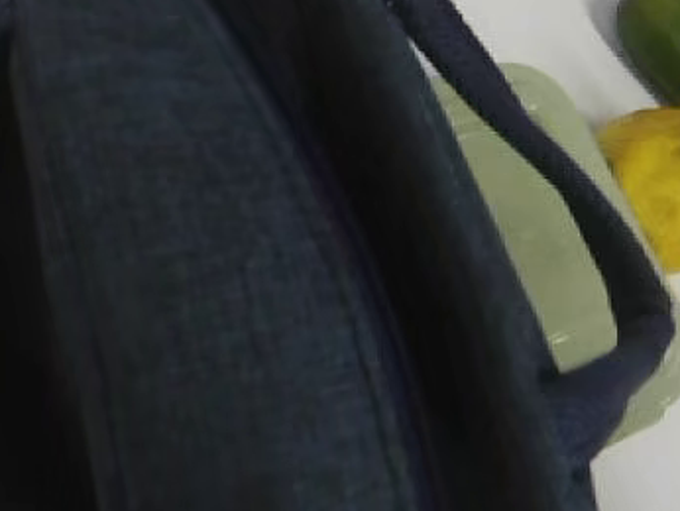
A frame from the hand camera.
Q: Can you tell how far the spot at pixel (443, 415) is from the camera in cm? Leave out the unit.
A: 18.8
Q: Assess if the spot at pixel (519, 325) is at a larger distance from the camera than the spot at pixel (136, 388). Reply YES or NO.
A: YES.
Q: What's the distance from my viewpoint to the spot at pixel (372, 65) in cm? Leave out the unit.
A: 20.5
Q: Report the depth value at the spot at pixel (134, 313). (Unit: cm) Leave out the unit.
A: 16.2
